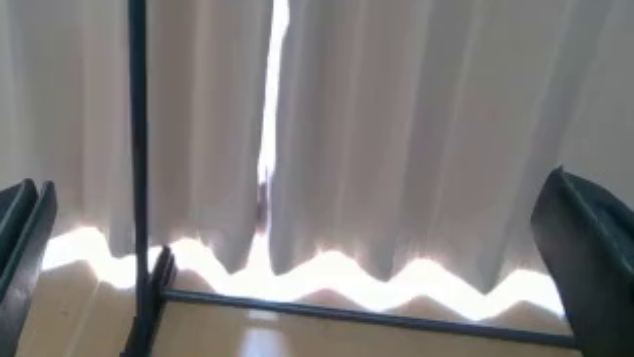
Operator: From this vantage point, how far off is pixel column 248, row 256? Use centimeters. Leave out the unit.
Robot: 118
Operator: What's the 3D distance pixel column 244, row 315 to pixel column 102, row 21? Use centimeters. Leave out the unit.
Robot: 52
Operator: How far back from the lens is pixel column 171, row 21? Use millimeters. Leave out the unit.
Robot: 995
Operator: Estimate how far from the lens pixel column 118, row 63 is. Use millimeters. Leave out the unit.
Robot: 987
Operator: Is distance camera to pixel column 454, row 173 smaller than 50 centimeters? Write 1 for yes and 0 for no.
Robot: 0
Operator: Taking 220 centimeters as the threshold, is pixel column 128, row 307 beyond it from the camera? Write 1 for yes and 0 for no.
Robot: 0
